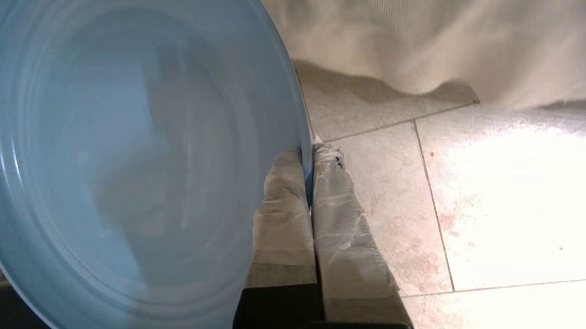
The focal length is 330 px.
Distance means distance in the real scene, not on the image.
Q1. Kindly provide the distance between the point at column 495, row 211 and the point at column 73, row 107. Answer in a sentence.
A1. The point at column 73, row 107 lies at a distance from the point at column 495, row 211 of about 63.5 cm.

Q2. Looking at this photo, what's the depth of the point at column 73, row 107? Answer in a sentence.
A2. From the viewpoint of this photo, the point at column 73, row 107 is 17.7 cm away.

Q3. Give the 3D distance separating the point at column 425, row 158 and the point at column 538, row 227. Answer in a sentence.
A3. The actual distance between the point at column 425, row 158 and the point at column 538, row 227 is close to 21.7 cm.

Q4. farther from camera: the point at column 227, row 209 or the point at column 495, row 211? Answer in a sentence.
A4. Between the point at column 495, row 211 and the point at column 227, row 209, the one that lies farther from the camera is the point at column 495, row 211.

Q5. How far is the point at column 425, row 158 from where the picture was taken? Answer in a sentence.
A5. In camera coordinates, the point at column 425, row 158 has a depth of 60.8 cm.

